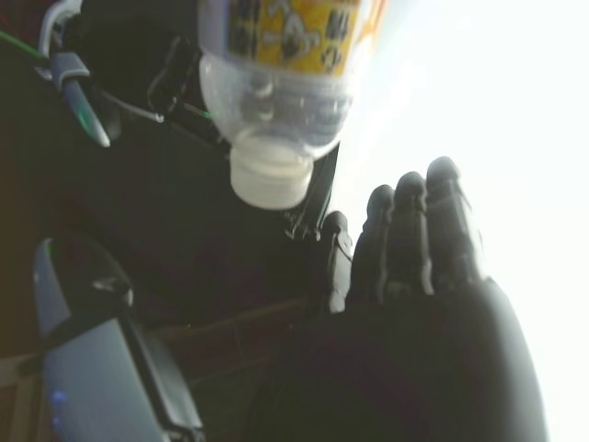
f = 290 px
From the viewpoint of this photo, the surface at <149, 46> is 200 mm away.
In this image, the depth of the surface at <111, 17> is roughly 198 mm.
By my estimate, the surface at <142, 16> is 200 mm from the camera.
The image puts the surface at <56, 27> at a depth of 195 mm.
